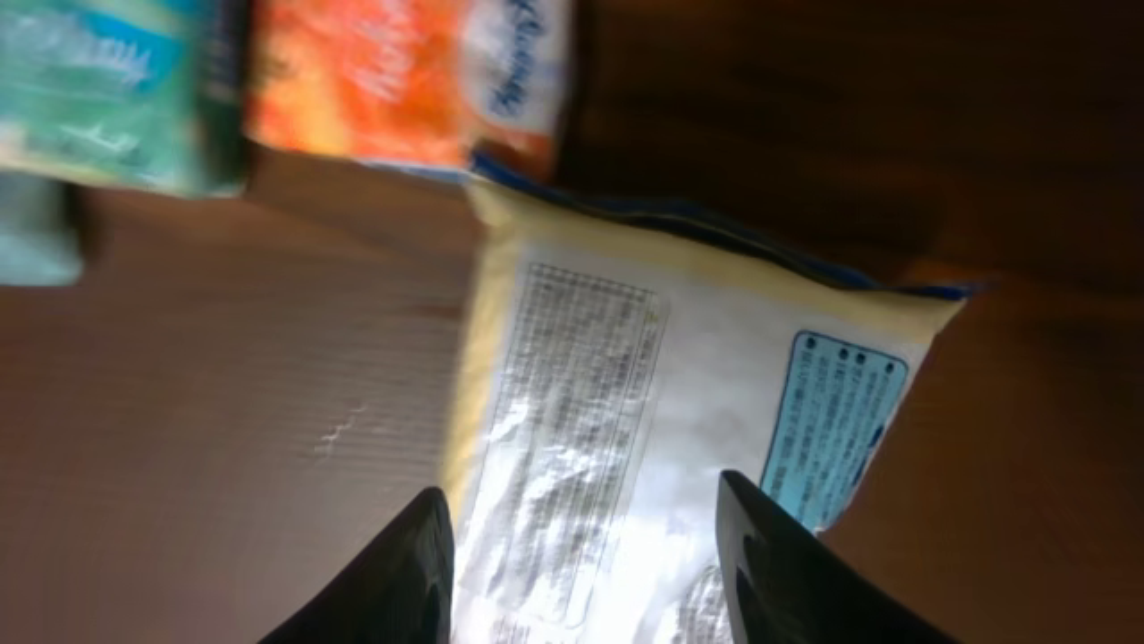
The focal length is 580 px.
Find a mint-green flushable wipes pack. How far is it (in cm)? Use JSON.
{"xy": [120, 68], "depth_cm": 13.4}
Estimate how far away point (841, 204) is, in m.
0.174
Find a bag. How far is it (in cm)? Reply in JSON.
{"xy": [672, 364], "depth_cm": 13.5}
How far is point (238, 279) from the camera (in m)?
0.172
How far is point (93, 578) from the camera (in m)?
0.185
